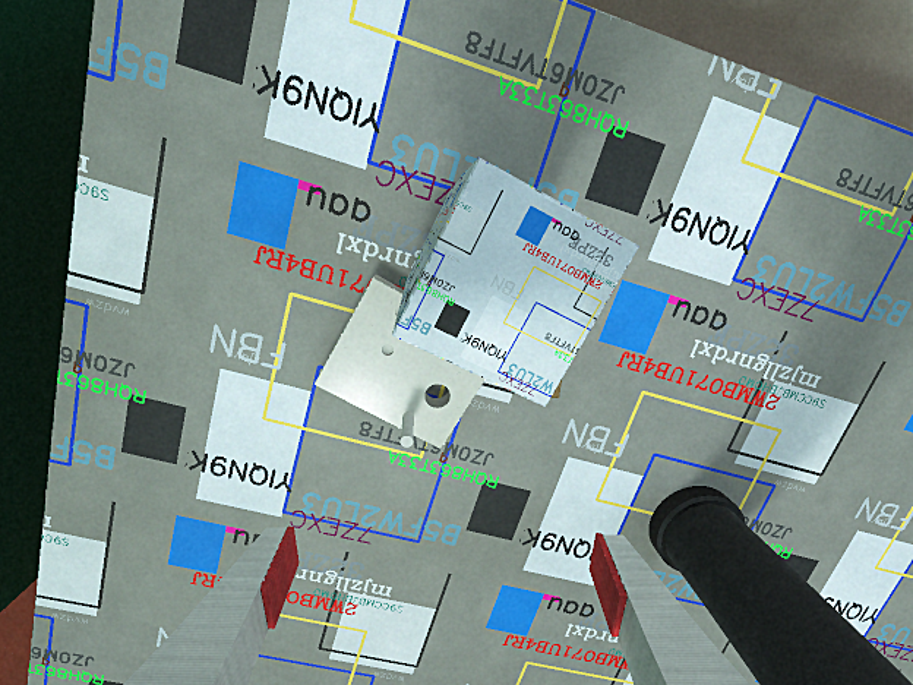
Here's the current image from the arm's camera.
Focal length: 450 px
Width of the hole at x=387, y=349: 1.0 centimetres
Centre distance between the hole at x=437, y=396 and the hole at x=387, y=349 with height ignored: 5.9 centimetres
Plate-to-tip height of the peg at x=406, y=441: 4.7 centimetres
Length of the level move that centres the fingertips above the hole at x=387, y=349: 3.7 centimetres
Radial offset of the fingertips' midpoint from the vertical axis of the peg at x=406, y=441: 7.5 centimetres
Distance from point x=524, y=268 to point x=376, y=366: 21.5 centimetres
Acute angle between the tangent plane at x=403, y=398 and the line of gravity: 90 deg
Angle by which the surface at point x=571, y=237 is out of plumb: 90 deg
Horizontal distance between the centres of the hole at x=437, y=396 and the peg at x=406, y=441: 3.2 centimetres
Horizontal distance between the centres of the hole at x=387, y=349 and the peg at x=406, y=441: 6.3 centimetres
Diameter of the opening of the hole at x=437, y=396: 2.2 centimetres
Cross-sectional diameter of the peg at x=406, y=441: 1.0 centimetres
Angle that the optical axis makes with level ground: 75 deg
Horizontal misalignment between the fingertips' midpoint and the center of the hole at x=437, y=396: 5.4 centimetres
